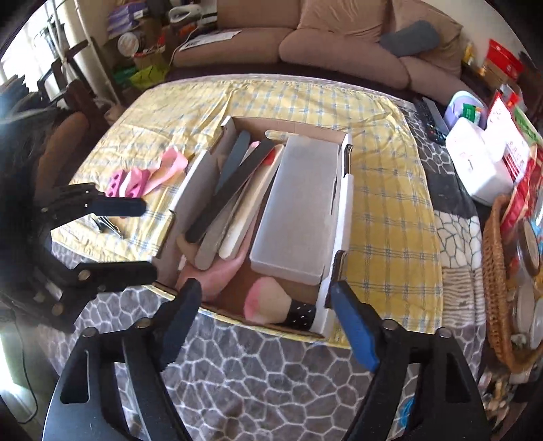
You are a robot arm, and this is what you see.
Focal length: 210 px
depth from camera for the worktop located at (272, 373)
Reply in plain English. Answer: 17.9 cm from the camera.
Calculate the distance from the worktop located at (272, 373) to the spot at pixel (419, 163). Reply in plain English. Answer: Best guess: 39.8 cm.
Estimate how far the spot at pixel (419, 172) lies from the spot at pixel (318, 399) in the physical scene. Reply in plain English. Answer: 36.6 cm or so.
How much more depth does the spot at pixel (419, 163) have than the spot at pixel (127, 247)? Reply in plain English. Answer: The gap is 4.3 cm.
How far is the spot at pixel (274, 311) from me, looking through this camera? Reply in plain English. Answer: The spot at pixel (274, 311) sits about 17.8 cm away.
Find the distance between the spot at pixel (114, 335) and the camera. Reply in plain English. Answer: The depth is 6.3 cm.
